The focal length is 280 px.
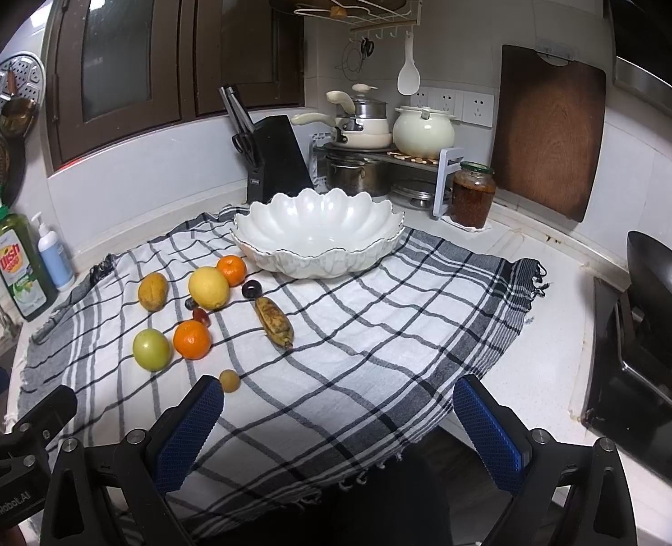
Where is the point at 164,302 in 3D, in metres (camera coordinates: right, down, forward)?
(-0.258, 0.040, 0.360)

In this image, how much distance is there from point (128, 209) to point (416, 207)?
724 millimetres

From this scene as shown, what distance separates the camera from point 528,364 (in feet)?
0.872

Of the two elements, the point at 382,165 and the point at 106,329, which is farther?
the point at 382,165

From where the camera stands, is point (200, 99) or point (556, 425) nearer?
point (556, 425)

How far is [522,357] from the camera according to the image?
10.85 inches

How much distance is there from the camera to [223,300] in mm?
343

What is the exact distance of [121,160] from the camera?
1.494ft

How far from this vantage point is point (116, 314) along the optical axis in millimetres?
339

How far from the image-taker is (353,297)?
14.84 inches

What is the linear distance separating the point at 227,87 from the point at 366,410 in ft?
2.182

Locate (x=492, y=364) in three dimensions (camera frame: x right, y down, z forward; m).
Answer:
(0.176, 0.099, 0.265)

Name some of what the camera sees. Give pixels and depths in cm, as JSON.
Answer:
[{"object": "tan fruit", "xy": [229, 381], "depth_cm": 24.3}, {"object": "bowl", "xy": [317, 237], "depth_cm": 51.7}]

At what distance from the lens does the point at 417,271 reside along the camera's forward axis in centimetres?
42.9

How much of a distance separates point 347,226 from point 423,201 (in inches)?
10.76

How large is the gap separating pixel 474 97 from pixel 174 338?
80.6 cm

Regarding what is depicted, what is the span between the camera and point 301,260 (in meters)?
0.342

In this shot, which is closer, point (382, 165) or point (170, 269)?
point (170, 269)
